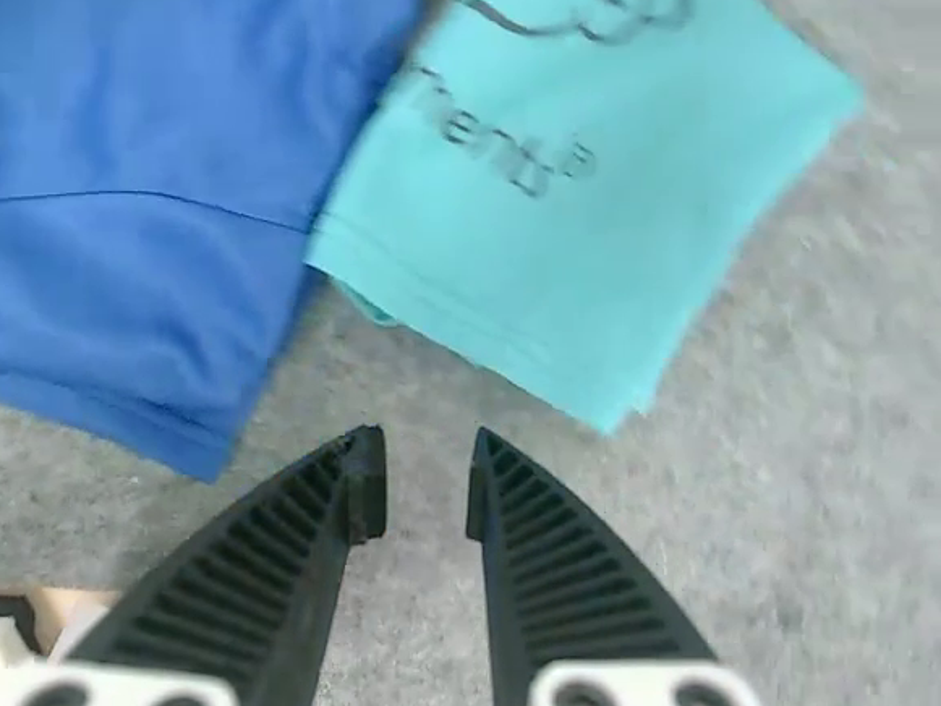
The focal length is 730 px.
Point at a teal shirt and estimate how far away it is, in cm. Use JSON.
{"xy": [549, 190], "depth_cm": 25.2}
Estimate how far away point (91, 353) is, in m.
0.244
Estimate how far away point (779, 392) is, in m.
0.306
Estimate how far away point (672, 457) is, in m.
0.300
